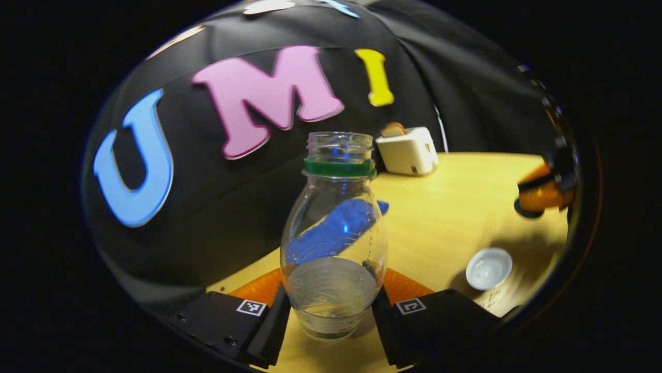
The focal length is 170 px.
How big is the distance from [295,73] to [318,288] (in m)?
0.490

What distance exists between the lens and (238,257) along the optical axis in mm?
392

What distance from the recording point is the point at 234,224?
36.7cm

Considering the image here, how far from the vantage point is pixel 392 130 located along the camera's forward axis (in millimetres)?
546

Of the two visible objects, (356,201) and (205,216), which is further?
(205,216)

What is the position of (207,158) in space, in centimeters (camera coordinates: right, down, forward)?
(-28.3, -7.9, 28.5)

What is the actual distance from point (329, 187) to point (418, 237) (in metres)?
0.308

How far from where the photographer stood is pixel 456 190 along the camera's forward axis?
1.226 ft

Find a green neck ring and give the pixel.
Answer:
(337, 168)

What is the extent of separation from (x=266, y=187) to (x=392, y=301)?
1.283 feet

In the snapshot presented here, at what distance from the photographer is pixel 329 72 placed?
0.384 metres

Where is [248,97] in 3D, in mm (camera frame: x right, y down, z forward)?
(-199, -241, 292)

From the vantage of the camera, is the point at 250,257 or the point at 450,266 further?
the point at 250,257

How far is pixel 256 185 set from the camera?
377 mm

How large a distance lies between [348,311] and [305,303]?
0.085 ft

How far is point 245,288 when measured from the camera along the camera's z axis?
0.079 m

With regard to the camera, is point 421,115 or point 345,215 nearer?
point 345,215

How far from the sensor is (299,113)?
0.377m
